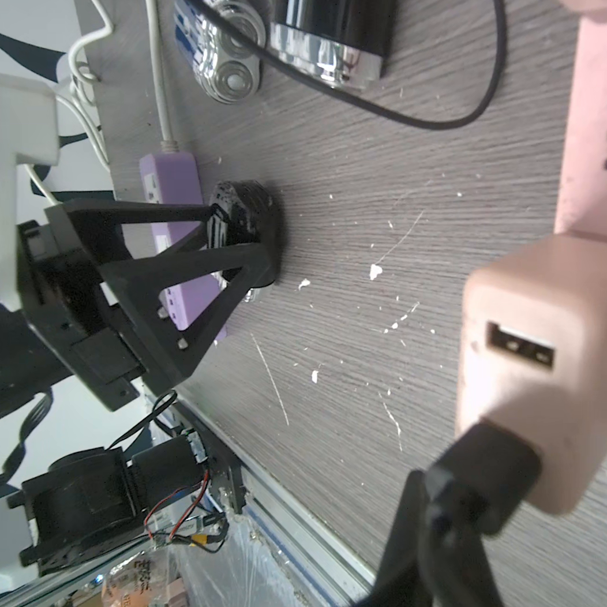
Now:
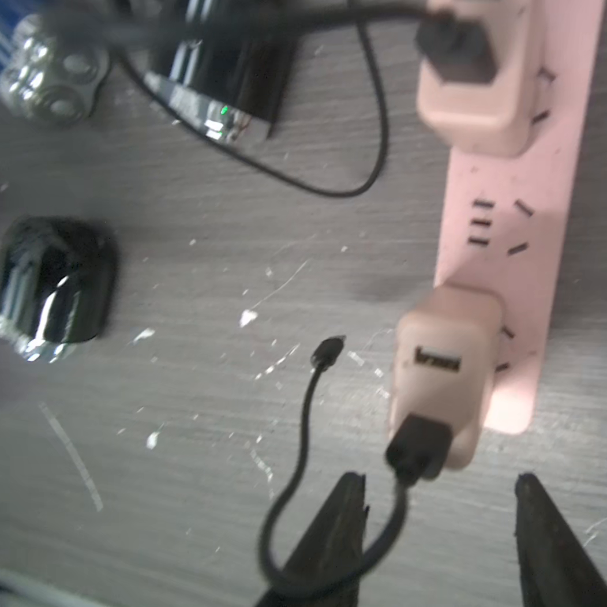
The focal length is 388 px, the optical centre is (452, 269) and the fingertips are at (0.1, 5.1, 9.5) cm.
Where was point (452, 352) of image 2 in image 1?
[542, 337]
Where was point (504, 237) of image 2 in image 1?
out of view
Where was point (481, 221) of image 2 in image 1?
out of view
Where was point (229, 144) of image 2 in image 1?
[343, 86]
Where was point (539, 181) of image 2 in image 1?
out of view
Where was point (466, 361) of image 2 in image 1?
[563, 353]
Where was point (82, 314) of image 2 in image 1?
[260, 263]
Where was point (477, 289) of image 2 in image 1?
out of view
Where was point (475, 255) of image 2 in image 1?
out of view
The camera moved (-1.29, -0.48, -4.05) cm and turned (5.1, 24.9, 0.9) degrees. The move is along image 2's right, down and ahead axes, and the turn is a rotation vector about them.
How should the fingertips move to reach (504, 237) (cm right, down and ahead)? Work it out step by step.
In image 1: out of view, so can't triangulate
Depth by eye ≈ 13.4 cm
Right of the camera = (x - centre x) * depth / focal length = (504 - 452) * 13.4 / 388 = 1.8 cm
Down from the camera = (y - centre y) * depth / focal length = (237 - 269) * 13.4 / 388 = -1.1 cm
Offset = (right, down, depth) - fingertips = (1.8, -1.1, 13.4) - (0.1, 5.1, 9.5) = (1.7, -6.2, 3.9) cm
Would the fingertips close on that exact spot? no
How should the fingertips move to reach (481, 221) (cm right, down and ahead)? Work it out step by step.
In image 1: out of view, so can't triangulate
Depth by eye ≈ 13.6 cm
Right of the camera = (x - centre x) * depth / focal length = (481 - 452) * 13.6 / 388 = 1.0 cm
Down from the camera = (y - centre y) * depth / focal length = (221 - 269) * 13.6 / 388 = -1.7 cm
Offset = (right, down, depth) - fingertips = (1.0, -1.7, 13.6) - (0.1, 5.1, 9.5) = (0.9, -6.8, 4.1) cm
Would the fingertips close on that exact spot? no
